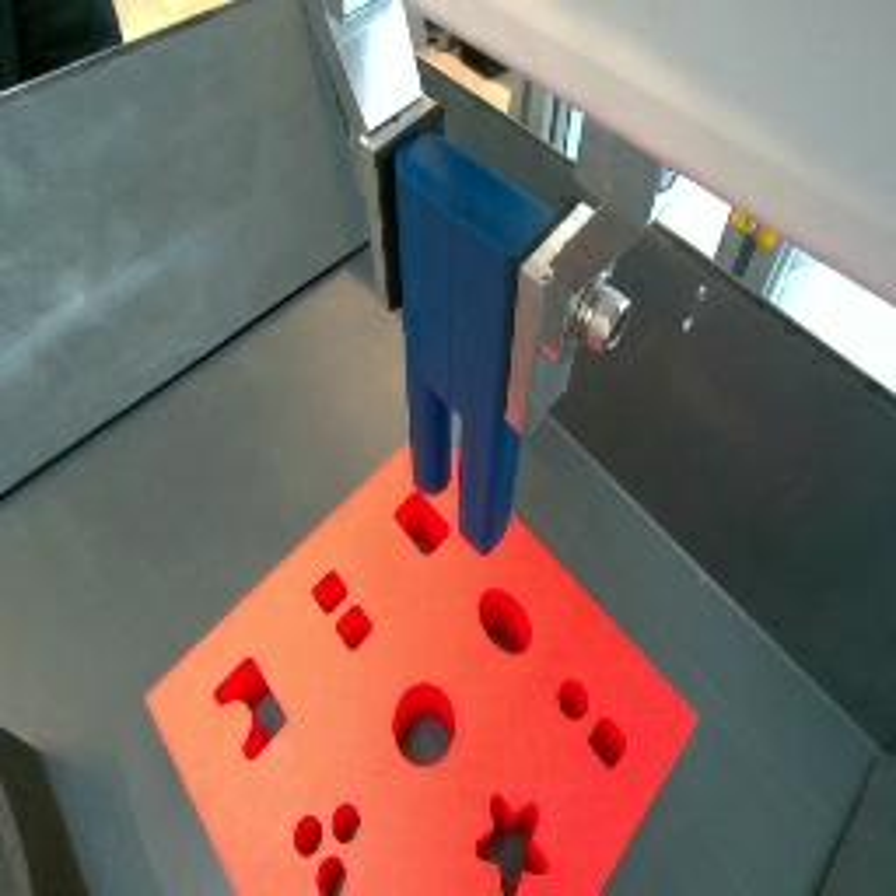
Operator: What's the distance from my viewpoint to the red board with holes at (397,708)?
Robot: Roughly 12.6 in from the viewpoint.
